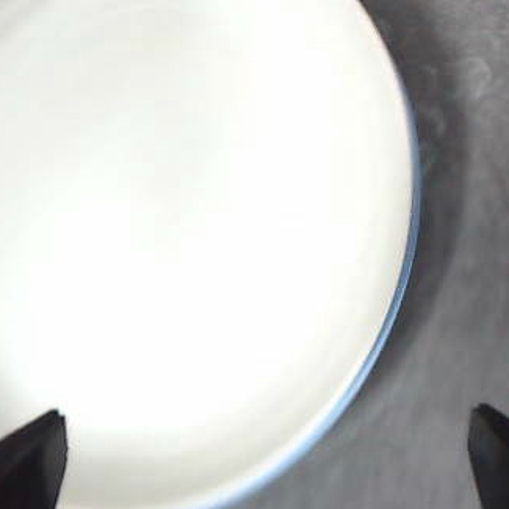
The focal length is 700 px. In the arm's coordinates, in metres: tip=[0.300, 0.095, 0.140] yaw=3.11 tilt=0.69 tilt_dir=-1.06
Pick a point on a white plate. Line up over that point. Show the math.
White plate: pixel (135, 191)
Spot straight below the gripper: (406, 423)
Error right in the image ~ -0.096 m
Error up in the image ~ 0.083 m
Image right, in the arm's axes = (cos(yaw), sin(yaw)) = (cos(3.11), sin(3.11)) = (-1.000, 0.032)
Image up, in the arm's axes = (-sin(yaw), cos(yaw)) = (-0.032, -1.000)
Move = error right * image right + error up * image up = -0.096 * (-1.000, 0.032) + 0.083 * (-0.032, -1.000) = (0.093, -0.086) m
Goal = tip + move = (0.300, 0.095) + (0.093, -0.086) = (0.393, 0.009) m
Length of the move = sqrt(0.093**2 + (-0.086)**2) = 0.127 m
Lined up before moving (within 0.02 m)? 0.127 >= 0.02, so no
